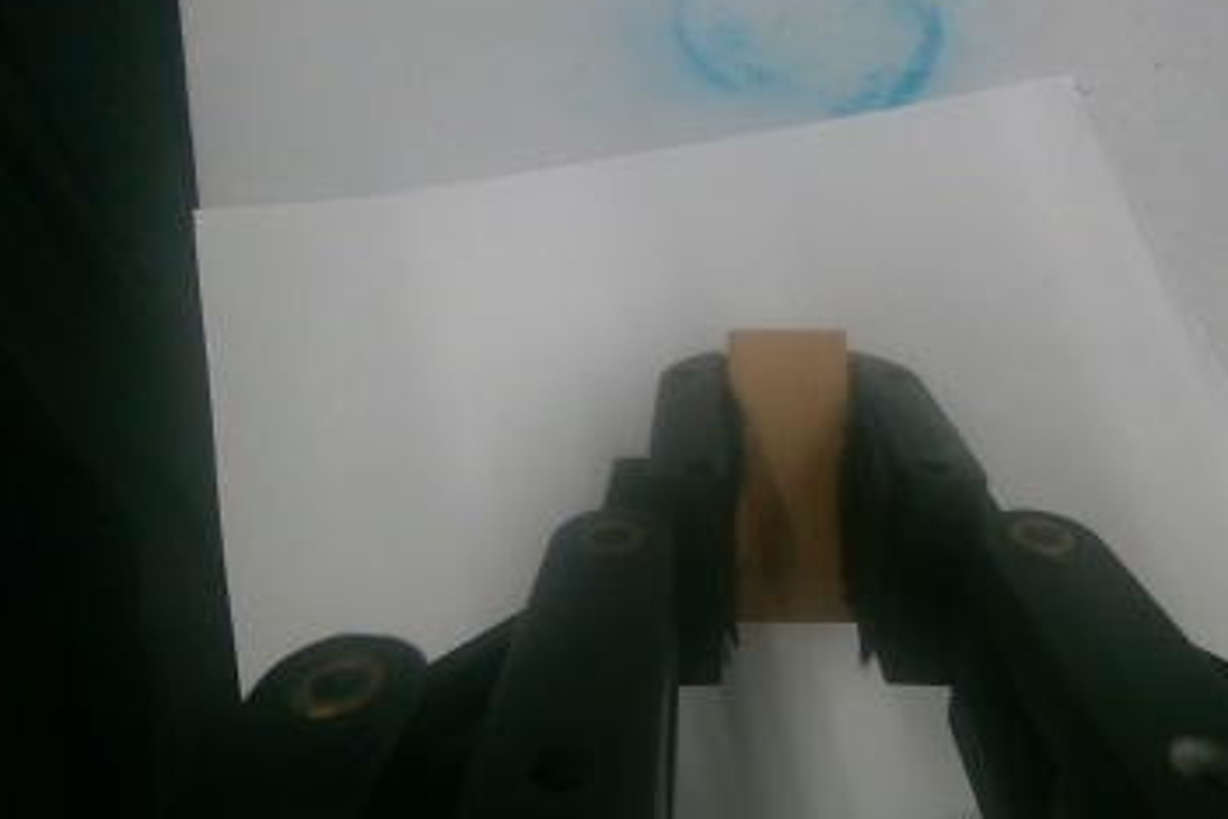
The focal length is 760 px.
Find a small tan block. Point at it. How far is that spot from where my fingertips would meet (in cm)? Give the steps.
Where the fingertips would meet: at (779, 443), depth ≈ 11.2 cm
Small tan block: at (785, 383), depth ≈ 9.5 cm
Forward = object depth − fingertip depth = 9.5 − 11.2 = -1.7 cm
Right of the fingertips ≈ -0.1 cm
Down from the fingertips ≈ -0.8 cm
Total distance = √(forward² + right² + down²) = √((-1.7)² + (-0.1)² + (-0.8)²) = 1.9 cm
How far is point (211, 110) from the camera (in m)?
0.125
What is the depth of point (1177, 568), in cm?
11.4
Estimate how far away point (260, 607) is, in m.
0.106
